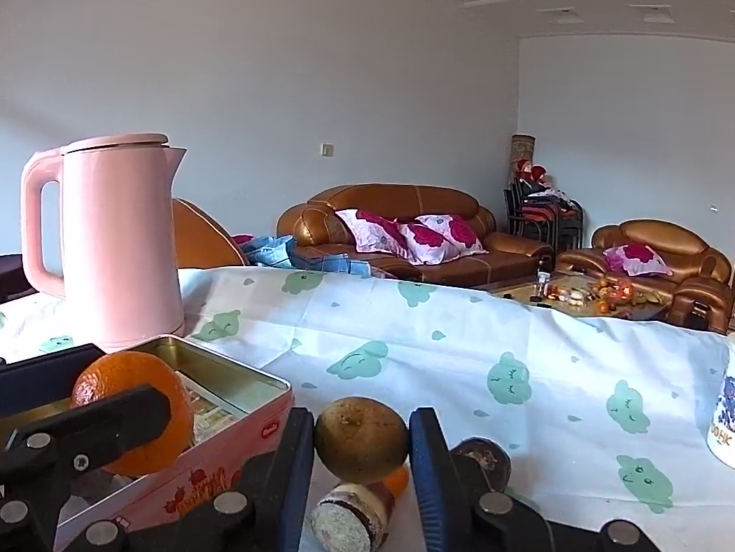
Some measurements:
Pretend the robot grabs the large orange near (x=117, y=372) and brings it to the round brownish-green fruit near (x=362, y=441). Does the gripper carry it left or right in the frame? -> right
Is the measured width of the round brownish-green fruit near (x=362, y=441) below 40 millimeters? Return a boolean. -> True
